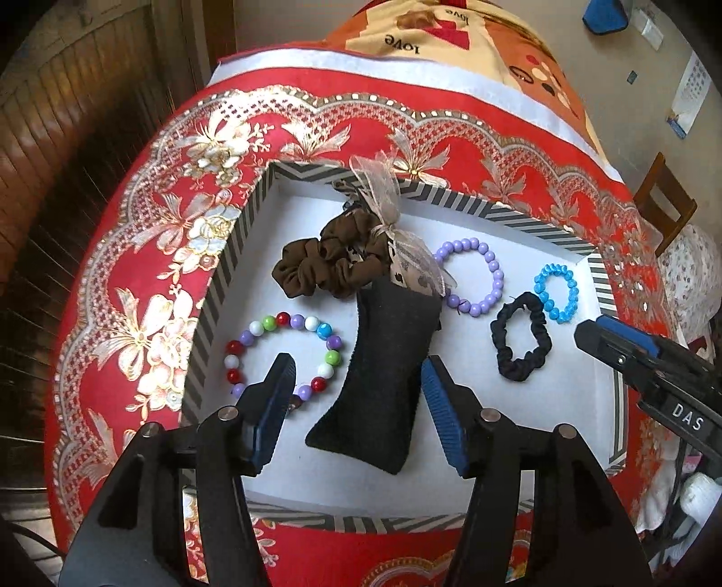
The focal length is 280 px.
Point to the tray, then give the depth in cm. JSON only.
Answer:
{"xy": [451, 195], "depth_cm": 20.2}

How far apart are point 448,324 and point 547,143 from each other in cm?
32.2

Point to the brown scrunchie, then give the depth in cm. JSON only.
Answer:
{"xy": [324, 267], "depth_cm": 16.8}

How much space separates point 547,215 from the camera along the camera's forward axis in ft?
0.877

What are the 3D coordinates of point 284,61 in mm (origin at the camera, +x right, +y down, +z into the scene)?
(-92, -293, 247)

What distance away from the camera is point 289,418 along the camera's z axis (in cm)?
15.2

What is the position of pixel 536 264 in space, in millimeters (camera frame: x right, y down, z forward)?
(173, -31, 228)

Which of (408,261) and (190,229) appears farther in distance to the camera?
(190,229)

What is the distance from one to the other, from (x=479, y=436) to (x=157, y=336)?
0.201 m

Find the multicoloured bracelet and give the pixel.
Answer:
[284, 356]

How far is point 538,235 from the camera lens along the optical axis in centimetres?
21.9

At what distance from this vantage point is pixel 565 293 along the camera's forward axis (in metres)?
0.219

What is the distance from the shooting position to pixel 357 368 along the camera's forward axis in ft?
0.449

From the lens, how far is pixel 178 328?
16.5cm

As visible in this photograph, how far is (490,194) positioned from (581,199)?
0.183m

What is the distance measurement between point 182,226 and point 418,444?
0.806 feet

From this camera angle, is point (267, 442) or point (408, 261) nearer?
point (267, 442)

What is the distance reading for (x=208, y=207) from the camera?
20.9 centimetres

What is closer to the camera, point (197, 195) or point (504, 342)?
point (504, 342)

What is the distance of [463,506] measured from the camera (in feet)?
0.448
